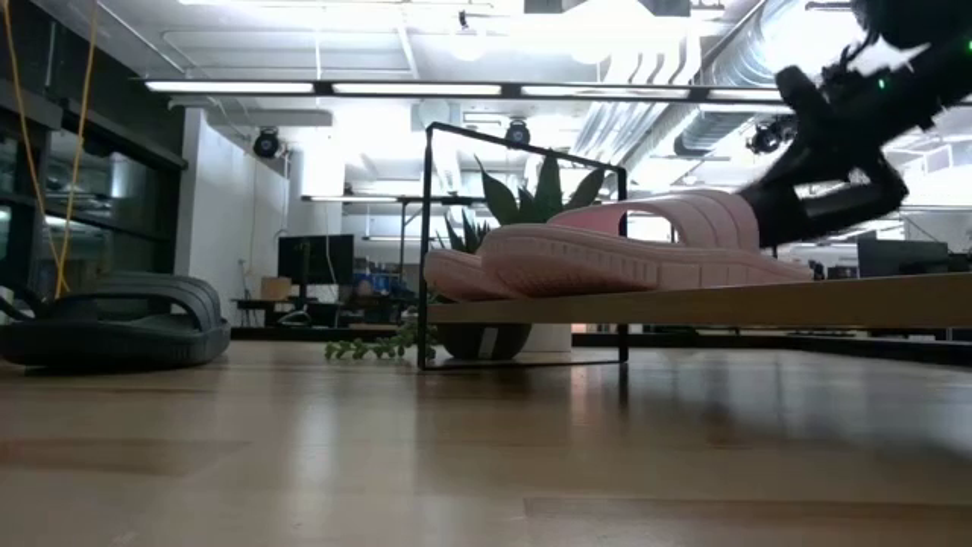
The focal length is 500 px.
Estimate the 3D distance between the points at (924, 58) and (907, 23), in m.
0.035
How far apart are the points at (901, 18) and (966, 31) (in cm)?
4.9
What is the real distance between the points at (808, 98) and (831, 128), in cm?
4.8
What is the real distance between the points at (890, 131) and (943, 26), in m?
0.095
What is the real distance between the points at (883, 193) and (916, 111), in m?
0.090
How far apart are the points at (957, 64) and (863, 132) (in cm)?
7.8
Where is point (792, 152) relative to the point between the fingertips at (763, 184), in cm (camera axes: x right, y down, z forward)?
1.4, -2.9, -3.1
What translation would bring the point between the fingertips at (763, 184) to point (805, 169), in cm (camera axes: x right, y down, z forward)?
2.6, -1.0, -3.5
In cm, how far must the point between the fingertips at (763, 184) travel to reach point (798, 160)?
5.6
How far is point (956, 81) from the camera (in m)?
0.423
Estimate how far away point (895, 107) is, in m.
0.451
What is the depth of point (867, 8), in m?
0.470
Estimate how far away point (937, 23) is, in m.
0.433
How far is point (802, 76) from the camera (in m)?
0.460
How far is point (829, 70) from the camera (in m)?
0.511
